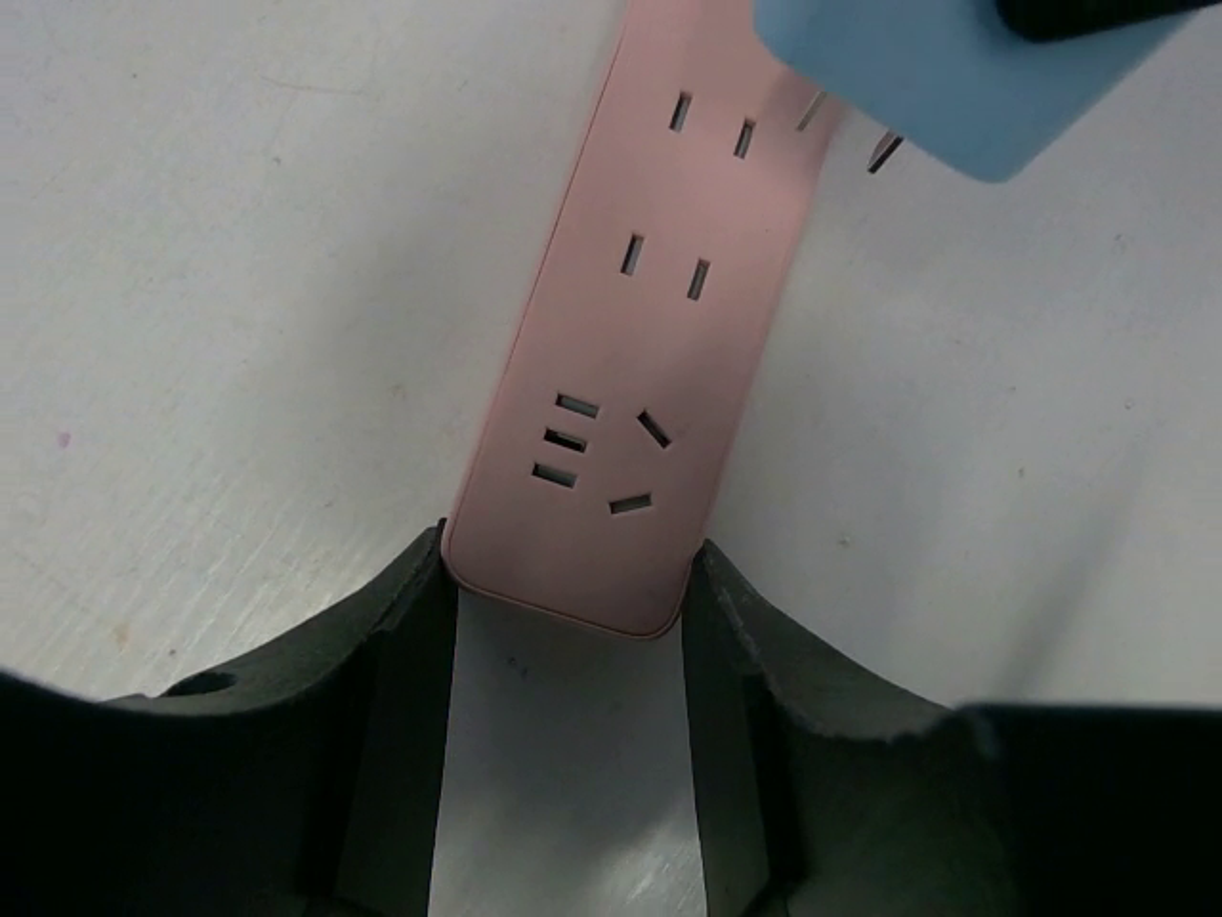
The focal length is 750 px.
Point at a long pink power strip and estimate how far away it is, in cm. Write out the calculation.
Position in the image: (587, 495)
Endpoints: (540, 271), (762, 347)
Apparent span = √((762 − 540)² + (347 − 271)²) = 235 px
True span ≈ 4.2 cm
Distance = focal length × true span / apparent span = 750 × 4.2 / 235 = 13.4 cm
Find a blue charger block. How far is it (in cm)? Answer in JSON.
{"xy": [982, 96], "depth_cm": 8.6}
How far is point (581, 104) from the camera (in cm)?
16.8
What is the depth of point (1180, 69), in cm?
18.4
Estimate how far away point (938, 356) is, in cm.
16.9
